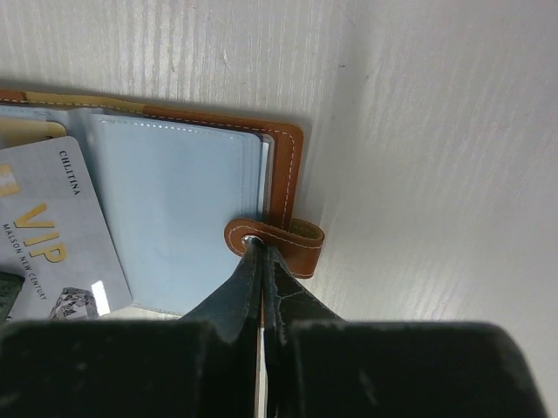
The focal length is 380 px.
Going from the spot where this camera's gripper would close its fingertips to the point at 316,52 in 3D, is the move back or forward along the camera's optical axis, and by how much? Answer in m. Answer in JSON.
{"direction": "back", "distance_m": 0.025}

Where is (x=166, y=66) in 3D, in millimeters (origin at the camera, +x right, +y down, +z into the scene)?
(-39, -50, 130)

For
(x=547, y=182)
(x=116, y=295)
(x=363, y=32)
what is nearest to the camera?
(x=363, y=32)

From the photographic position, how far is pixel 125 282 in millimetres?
169

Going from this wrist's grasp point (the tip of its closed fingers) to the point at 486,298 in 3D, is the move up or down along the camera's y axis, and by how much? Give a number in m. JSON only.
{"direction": "down", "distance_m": 0.023}

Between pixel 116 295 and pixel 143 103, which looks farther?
pixel 116 295

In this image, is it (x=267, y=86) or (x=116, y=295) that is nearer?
(x=267, y=86)

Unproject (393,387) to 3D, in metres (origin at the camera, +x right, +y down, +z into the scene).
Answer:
(0.009, 0.014, 0.030)

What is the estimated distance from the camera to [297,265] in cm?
15.3

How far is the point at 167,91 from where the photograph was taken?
13.4cm

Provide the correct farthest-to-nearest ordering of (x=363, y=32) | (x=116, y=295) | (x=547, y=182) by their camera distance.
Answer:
(x=116, y=295) > (x=547, y=182) > (x=363, y=32)

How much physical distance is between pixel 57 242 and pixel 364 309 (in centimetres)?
13.7

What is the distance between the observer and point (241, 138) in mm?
132

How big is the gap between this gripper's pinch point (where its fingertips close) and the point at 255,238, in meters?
0.007

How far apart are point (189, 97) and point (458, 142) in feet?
0.320

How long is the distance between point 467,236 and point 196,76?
0.123 metres

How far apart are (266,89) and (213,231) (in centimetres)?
5.9

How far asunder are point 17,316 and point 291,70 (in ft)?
0.473

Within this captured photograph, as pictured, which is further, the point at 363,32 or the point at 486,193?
the point at 486,193

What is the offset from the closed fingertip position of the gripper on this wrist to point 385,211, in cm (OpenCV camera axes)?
(4.9, -1.6, 0.3)

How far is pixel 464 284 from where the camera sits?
0.168 metres

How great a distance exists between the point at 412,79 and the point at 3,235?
0.156 m

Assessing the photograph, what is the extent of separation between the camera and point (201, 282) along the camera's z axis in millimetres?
168

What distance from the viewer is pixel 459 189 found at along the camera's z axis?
5.73 inches

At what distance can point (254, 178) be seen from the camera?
139 millimetres

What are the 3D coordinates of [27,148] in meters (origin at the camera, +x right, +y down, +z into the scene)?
(-0.089, -0.021, 0.129)

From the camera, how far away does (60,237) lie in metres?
0.146
